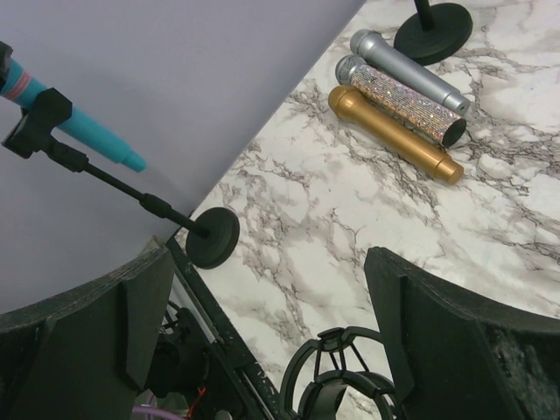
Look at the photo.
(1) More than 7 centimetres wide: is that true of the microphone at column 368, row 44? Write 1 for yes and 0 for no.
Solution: 0
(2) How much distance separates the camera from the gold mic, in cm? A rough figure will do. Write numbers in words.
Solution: Forty-nine centimetres
